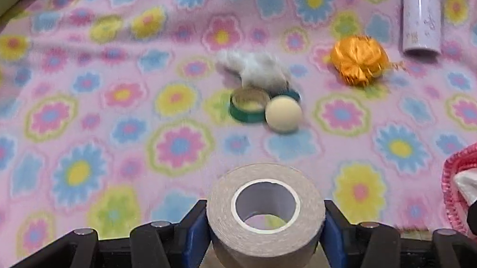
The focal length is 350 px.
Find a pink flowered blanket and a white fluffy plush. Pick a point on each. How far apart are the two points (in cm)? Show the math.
Pink flowered blanket: pixel (87, 111), depth ≈ 37.6 cm
White fluffy plush: pixel (258, 69), depth ≈ 40.0 cm
Offset in the image plane ≈ 20.6 cm
Depth offset = 40.0 − 37.6 = 2.4 cm
Distance = √(offset in the image plane² + depth offset²) = √(20.6² + 2.4²) = 20.7 cm
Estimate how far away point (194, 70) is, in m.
0.46
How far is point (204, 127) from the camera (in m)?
0.38
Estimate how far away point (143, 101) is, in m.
0.41
